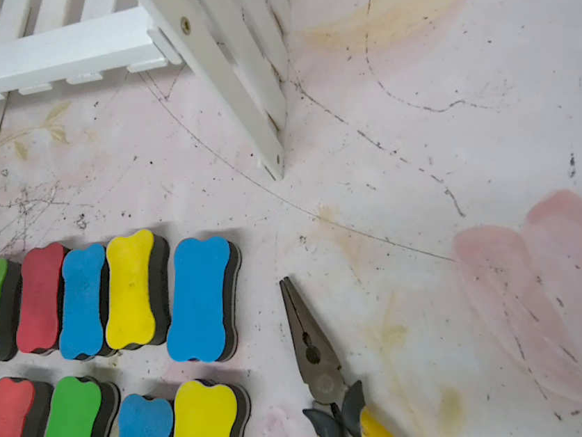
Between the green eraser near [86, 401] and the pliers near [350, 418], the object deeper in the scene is the green eraser.
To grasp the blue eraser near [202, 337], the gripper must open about 3.7 centimeters.
